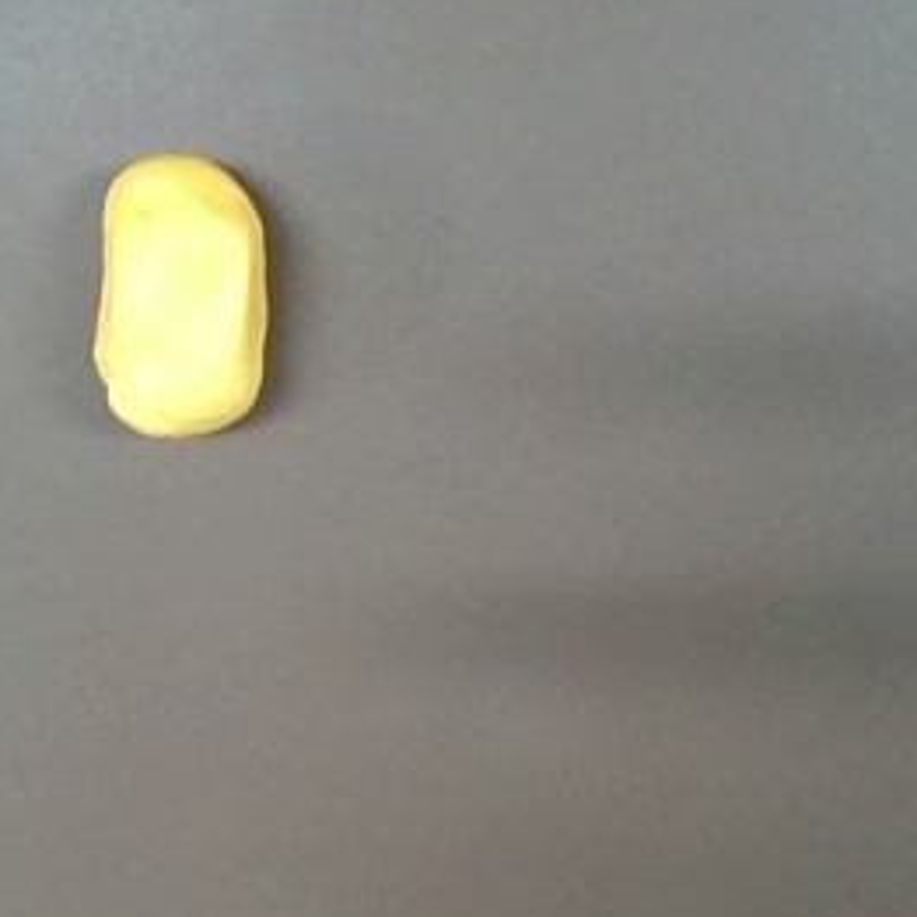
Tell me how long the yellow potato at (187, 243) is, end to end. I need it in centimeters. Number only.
9.1

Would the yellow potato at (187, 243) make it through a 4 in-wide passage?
yep

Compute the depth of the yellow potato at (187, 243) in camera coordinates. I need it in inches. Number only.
16.9

